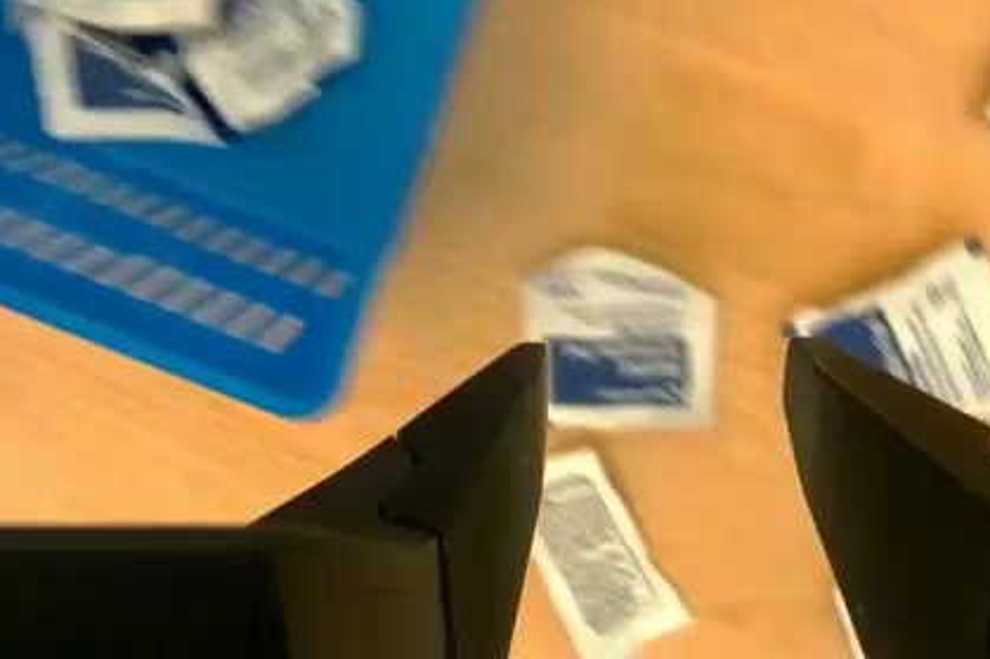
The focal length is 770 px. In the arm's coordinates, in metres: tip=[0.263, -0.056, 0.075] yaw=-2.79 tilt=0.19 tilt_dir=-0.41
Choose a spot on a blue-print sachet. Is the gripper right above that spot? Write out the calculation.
Blue-print sachet: pixel (622, 334)
Where the gripper would land: (679, 238)
Offset right in the image: about -0.013 m
Offset up in the image: about -0.024 m
Image right, in the arm's axes = (cos(yaw), sin(yaw)) = (cos(-2.79), sin(-2.79)) = (-0.939, -0.344)
Image up, in the arm's axes = (-sin(yaw), cos(yaw)) = (0.344, -0.939)
Move = offset right * image right + offset up * image up = -0.013 * (-0.939, -0.344) + (-0.024) * (0.344, -0.939) = (0.004, 0.027) m
Target = tip + move = (0.263, -0.056) + (0.004, 0.027) = (0.267, -0.029) m
Distance to move = sqrt(0.004^2 + 0.027^2) = 0.027 m
Lined up (within 0.02 m)? 0.027 >= 0.02, so no
